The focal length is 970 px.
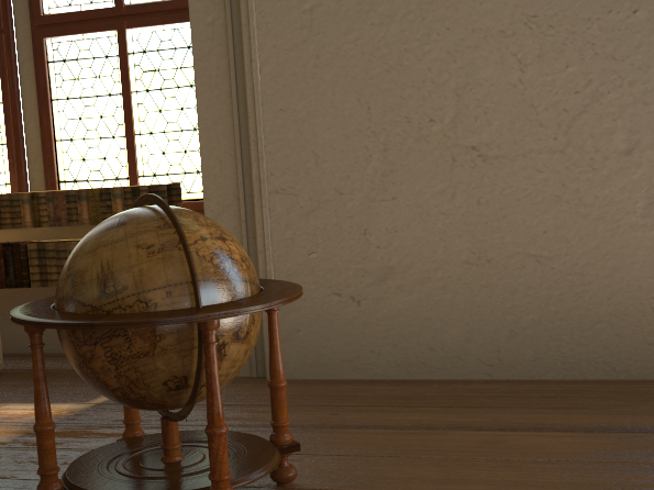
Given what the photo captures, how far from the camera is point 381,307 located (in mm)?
6726

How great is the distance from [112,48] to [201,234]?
4.52 meters

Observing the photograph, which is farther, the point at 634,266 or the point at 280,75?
the point at 280,75

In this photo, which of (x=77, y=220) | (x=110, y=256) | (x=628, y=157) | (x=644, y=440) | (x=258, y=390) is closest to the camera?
(x=110, y=256)

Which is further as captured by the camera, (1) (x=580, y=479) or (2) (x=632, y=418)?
(2) (x=632, y=418)

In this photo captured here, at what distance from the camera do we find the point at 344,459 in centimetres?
501

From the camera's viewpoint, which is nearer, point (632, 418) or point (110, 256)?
point (110, 256)

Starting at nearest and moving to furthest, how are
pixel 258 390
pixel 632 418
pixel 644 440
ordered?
pixel 644 440, pixel 632 418, pixel 258 390

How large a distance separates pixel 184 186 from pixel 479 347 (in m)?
2.93

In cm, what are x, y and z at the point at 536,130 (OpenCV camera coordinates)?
(136, -74, 634)

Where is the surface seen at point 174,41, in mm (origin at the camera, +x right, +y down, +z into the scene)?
(-1251, -1668, 7982)

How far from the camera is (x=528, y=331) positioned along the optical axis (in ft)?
21.3

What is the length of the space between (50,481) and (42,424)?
0.25 m

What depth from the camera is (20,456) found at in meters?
5.44

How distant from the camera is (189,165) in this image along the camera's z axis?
26.4 ft

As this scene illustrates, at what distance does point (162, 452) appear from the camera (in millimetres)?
4503

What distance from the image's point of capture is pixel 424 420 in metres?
5.66

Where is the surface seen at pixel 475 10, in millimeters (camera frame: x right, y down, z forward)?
(963, -1523, 6363)

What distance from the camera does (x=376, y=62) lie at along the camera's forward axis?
21.6 feet

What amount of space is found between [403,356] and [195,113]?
2.76 metres

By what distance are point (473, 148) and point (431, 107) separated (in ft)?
1.29

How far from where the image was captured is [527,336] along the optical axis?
6485mm

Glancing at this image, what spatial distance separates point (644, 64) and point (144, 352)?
3.84 meters
